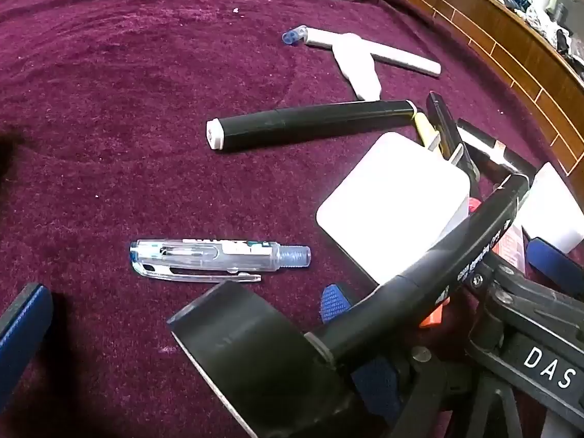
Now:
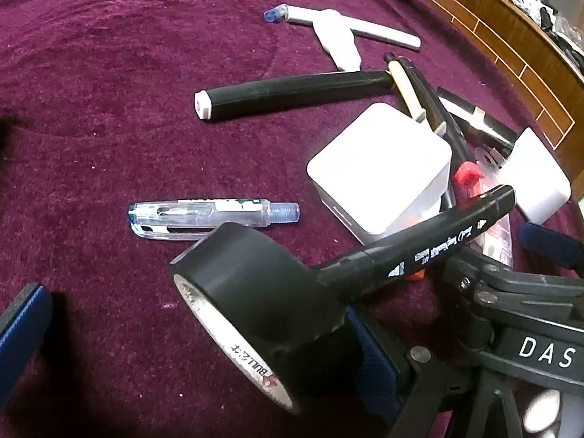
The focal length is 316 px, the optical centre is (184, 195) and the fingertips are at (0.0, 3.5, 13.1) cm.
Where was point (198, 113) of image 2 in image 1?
[210, 143]
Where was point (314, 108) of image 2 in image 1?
[331, 140]
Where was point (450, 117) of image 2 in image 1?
[464, 147]
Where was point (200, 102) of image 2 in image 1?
[212, 131]
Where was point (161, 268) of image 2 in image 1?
[161, 311]
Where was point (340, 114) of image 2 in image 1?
[358, 147]
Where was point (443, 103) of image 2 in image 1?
[462, 135]
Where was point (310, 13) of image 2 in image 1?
[330, 36]
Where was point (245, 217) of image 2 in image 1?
[253, 260]
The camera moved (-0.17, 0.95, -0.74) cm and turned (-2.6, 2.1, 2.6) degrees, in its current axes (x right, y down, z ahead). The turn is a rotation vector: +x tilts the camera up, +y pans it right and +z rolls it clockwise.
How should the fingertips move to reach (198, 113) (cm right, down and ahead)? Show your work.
Same point in image 1: (210, 143)
Lens distortion: too large to triangulate
Depth by eye ≈ 16.0 cm
Right of the camera ≈ 0.8 cm
Down from the camera ≈ -4.3 cm
From the fingertips = (right, down, depth) - fingertips = (0.8, -4.3, 16.0) - (0.0, 3.5, 13.1) = (0.8, -7.8, 2.9) cm
If I closed now, would that point be between the fingertips? no
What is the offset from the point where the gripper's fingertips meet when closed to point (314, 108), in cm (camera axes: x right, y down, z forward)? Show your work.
Same point in image 1: (331, 140)
Lens distortion: too large to triangulate
Depth by eye ≈ 16.9 cm
Right of the camera ≈ 7.7 cm
Down from the camera ≈ -5.1 cm
From the fingertips = (right, down, depth) - fingertips = (7.7, -5.1, 16.9) - (0.0, 3.5, 13.1) = (7.7, -8.6, 3.8) cm
If I closed now, would that point be between the fingertips? no
